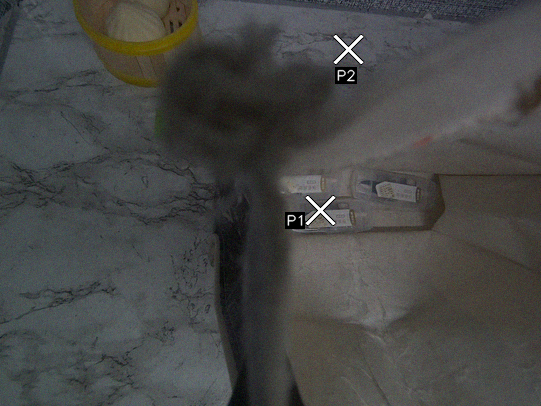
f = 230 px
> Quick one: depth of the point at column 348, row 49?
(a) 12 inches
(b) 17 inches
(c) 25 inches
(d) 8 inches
b
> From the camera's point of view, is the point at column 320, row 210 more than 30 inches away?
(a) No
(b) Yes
a
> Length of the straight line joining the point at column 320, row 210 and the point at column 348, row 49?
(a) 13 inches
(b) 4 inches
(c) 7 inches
a
